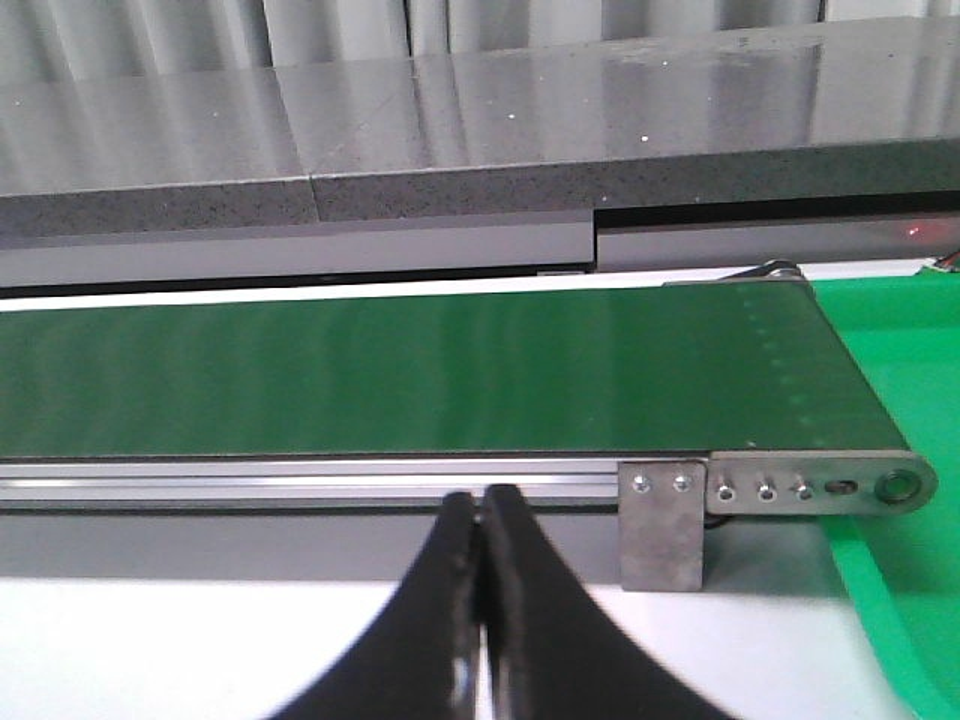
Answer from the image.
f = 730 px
For the green tray @ (897,323), the stationary target, which direction must the metal bracket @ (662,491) be moved horizontally in the image? -> right
Fingers open to 2 centimetres. Is the metal bracket narrow enough for them? Yes or no? -> no
With respect to the green tray @ (897,323), where is the metal bracket in depth from the camera: farther or closer? -> closer
As seen in the frame, should the metal bracket be carried up or down to reach the green tray @ (897,323)? -> up
